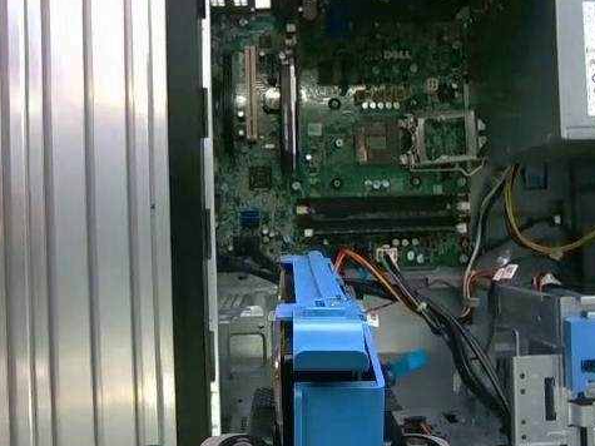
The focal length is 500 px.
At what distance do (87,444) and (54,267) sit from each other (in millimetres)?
172

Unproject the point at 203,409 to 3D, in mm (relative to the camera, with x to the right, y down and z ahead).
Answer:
(-58, 114, 303)

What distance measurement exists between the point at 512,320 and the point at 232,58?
33.2 centimetres

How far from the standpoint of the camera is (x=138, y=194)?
18.75 inches

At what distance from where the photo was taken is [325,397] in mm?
115

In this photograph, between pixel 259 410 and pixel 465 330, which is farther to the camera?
pixel 465 330

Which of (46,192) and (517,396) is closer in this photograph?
(517,396)

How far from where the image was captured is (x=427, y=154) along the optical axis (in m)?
0.470

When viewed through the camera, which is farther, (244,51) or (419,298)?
(244,51)

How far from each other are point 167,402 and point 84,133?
271 millimetres

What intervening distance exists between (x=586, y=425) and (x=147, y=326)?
1.201 ft

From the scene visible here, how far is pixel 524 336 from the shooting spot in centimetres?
37.7

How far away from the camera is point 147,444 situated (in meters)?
0.471

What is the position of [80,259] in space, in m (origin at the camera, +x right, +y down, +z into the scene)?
(-0.208, 0.036, 0.472)

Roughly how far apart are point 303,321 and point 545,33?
324 mm

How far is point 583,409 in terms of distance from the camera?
32.3cm

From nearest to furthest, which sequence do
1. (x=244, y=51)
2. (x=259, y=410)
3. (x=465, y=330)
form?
(x=259, y=410)
(x=465, y=330)
(x=244, y=51)

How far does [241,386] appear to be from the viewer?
47.2 centimetres

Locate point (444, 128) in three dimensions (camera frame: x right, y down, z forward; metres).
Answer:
(0.138, -0.089, 0.472)

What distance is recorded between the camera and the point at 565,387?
0.328 meters

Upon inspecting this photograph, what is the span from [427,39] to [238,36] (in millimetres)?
180

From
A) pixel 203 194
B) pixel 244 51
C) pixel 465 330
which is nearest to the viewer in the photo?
pixel 203 194

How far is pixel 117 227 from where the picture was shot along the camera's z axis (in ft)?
1.556
